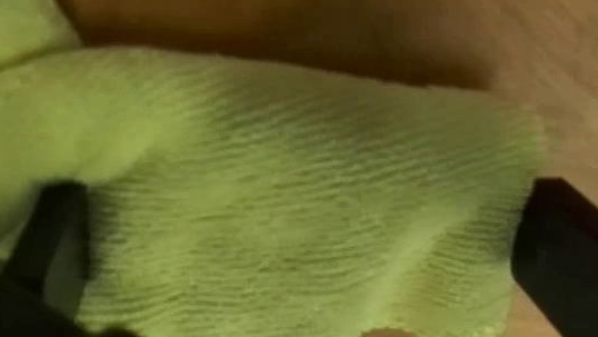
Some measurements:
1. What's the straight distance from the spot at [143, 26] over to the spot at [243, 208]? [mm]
Best guess: 37 millimetres.
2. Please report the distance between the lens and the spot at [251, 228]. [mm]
That's 148 millimetres.
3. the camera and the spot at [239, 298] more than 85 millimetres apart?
yes
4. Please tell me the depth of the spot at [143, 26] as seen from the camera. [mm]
It's roughly 144 millimetres from the lens.
